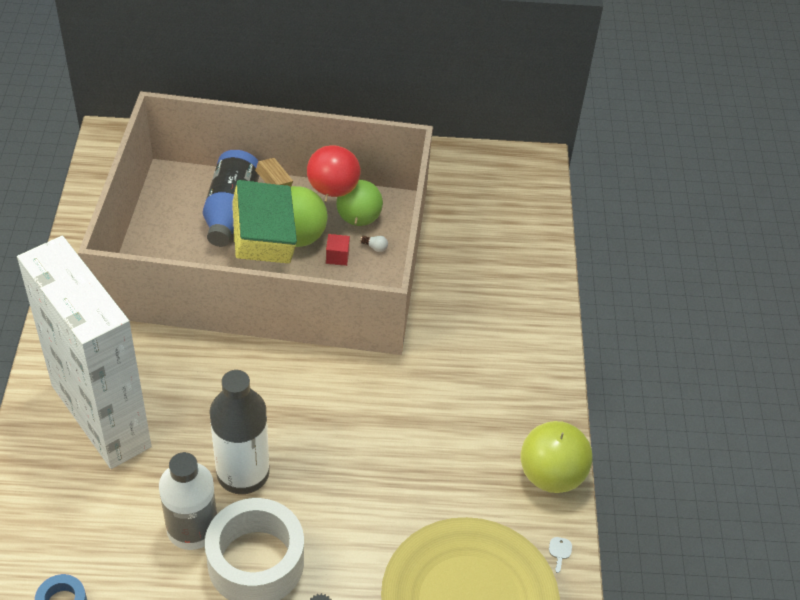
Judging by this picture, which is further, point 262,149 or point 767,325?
point 767,325

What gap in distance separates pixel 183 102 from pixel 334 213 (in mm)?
254

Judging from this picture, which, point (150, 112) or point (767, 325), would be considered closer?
point (150, 112)

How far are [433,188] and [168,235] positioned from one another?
1.239ft

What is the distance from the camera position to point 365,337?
1.586m

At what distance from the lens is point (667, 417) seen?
2.498 metres

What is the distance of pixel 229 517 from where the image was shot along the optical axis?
4.551 ft

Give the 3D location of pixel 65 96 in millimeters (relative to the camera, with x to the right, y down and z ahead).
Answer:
(-795, -484, 3015)

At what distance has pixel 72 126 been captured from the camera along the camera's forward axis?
294.9cm

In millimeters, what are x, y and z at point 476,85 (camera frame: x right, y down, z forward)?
(108, -304, 1794)

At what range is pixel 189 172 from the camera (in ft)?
5.880

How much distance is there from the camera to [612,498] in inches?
93.37

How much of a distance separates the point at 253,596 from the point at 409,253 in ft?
1.497

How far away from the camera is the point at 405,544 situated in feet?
4.634

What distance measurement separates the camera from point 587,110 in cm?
307.8

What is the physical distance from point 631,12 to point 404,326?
2.027 metres

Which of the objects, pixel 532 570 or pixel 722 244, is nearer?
pixel 532 570
